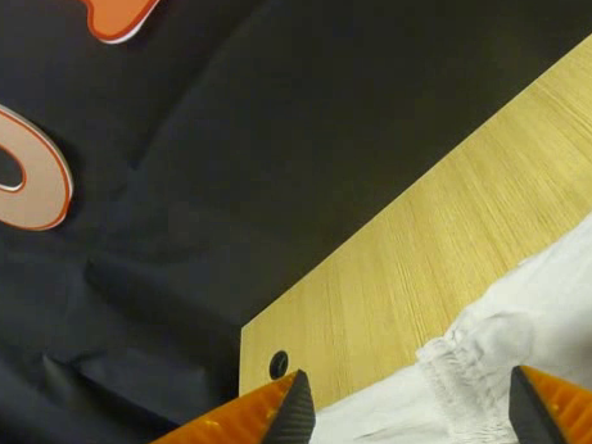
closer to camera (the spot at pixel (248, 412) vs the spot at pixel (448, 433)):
the spot at pixel (248, 412)
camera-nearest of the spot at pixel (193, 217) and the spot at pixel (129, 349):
the spot at pixel (193, 217)
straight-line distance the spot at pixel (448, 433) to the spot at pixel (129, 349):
570 mm
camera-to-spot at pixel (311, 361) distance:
508 mm
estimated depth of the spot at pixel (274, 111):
381 mm
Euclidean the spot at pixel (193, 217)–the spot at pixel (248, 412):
397 mm
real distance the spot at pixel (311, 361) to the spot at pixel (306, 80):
383 mm
